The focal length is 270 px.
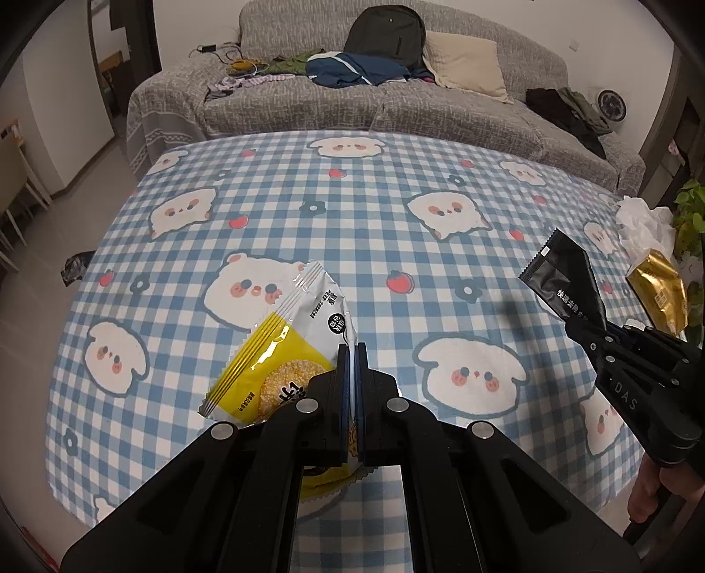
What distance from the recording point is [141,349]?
0.631ft

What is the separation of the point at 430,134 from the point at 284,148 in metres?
0.626

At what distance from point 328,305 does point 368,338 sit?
9.5 cm

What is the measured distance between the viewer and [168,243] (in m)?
0.262

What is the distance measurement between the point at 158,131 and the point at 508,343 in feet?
3.711

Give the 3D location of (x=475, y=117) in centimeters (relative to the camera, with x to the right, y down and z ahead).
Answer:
(43.4, -59.3, 72.4)

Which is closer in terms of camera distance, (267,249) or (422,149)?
(267,249)

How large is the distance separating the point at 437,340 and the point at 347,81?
0.945 m

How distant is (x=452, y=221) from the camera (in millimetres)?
299

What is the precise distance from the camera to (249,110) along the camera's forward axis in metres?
0.691

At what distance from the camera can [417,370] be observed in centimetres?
20.3

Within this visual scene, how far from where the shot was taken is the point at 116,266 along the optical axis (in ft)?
0.788

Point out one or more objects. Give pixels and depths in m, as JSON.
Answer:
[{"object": "yellow-and-silver snack wrapper", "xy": [291, 353], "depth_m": 0.111}]

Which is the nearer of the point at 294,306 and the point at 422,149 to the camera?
the point at 294,306

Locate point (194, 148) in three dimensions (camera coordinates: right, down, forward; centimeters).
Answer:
(-28.4, -25.7, 38.7)

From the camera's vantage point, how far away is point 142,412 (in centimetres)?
16.2

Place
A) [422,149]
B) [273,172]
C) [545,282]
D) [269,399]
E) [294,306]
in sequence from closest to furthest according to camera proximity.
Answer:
1. [269,399]
2. [294,306]
3. [545,282]
4. [273,172]
5. [422,149]

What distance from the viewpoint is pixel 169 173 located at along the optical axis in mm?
343
